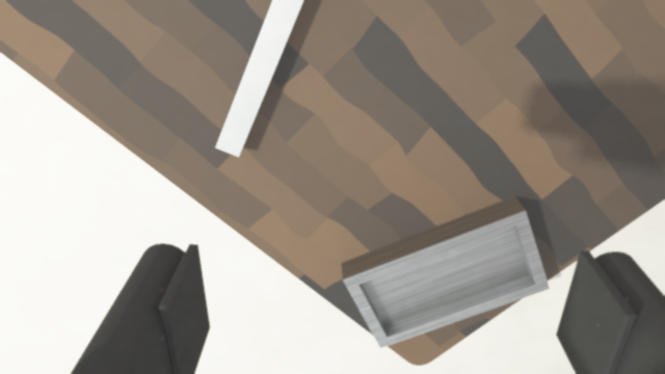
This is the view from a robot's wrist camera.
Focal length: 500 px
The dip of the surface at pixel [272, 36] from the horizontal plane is 0°.
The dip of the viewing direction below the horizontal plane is 63°.
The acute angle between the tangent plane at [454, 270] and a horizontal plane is 0°.
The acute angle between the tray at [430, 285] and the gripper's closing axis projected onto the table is 25°.
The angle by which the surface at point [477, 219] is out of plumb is 0°.
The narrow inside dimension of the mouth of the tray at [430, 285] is 2.0 inches.
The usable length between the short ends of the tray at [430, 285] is 4.1 inches.
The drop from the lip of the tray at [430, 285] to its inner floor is 0.4 inches.
